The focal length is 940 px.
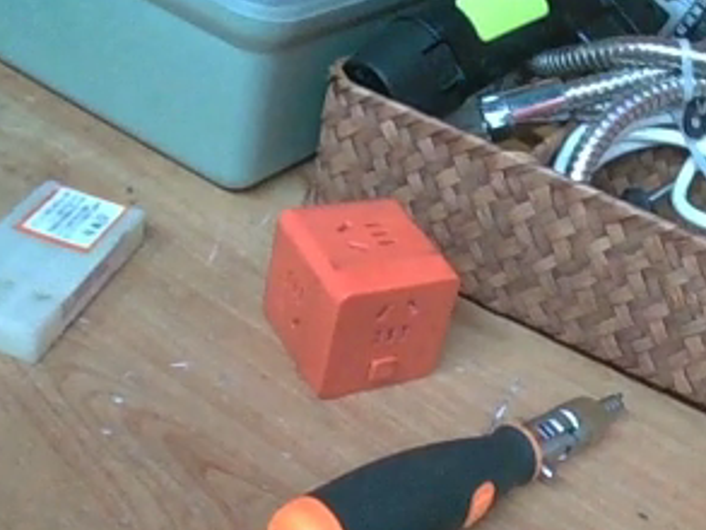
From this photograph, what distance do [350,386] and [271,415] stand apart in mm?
37

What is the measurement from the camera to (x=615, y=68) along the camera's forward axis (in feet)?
1.500

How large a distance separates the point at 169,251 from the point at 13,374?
0.105 meters

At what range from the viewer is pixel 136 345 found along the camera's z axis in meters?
0.410

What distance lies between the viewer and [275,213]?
0.508 meters

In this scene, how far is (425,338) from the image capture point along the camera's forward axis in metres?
0.410

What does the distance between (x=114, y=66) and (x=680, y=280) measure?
0.303 meters

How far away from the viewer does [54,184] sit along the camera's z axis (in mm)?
460

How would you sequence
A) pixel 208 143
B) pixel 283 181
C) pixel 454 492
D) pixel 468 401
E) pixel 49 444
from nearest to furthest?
1. pixel 454 492
2. pixel 49 444
3. pixel 468 401
4. pixel 208 143
5. pixel 283 181

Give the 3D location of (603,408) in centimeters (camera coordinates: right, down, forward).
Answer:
(11.3, 6.5, 41.0)

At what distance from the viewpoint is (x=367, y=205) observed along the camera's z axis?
1.383 ft

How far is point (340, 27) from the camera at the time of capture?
0.475m

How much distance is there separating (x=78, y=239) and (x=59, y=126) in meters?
0.126

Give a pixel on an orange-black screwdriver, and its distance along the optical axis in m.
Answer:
(418, 497), 0.325 m

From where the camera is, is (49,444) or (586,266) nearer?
(49,444)

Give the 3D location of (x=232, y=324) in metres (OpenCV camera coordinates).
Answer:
(-0.053, 0.027, 0.433)

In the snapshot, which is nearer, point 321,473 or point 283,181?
point 321,473

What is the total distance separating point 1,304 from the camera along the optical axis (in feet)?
1.279
